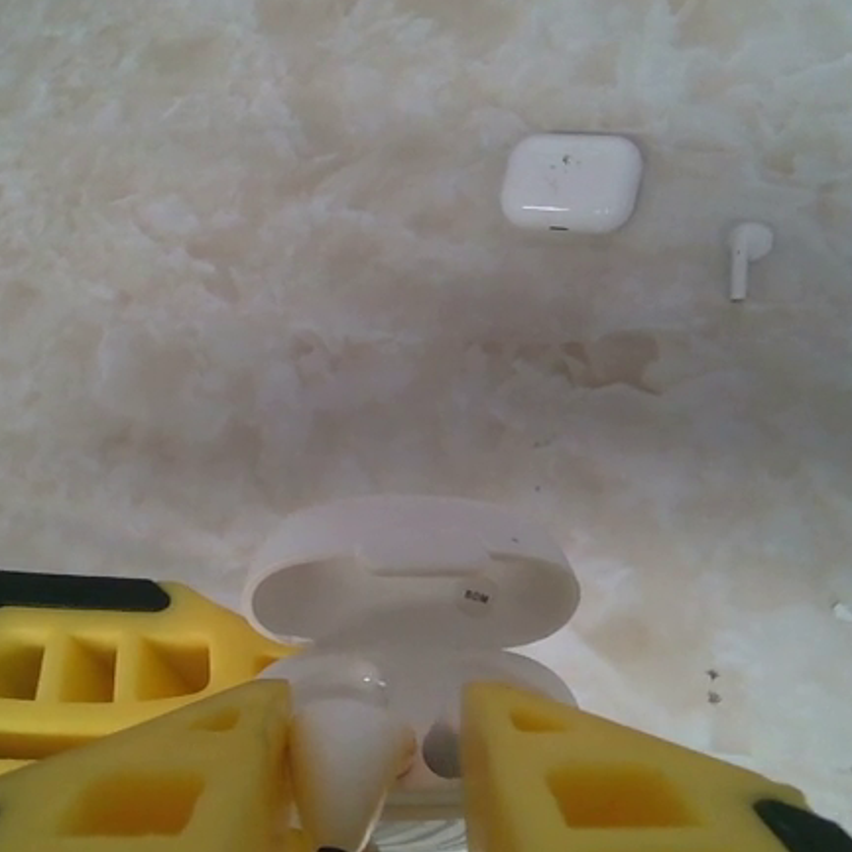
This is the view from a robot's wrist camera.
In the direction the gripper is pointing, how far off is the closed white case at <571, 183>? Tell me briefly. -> 28.0 centimeters or so.
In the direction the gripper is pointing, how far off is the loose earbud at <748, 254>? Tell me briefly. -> 24.9 centimeters or so.
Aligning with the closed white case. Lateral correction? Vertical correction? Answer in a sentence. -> Correction is 8.6 centimeters right and 2.2 centimeters up.
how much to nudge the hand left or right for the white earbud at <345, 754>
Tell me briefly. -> For the white earbud at <345, 754>: 0.4 centimeters left.
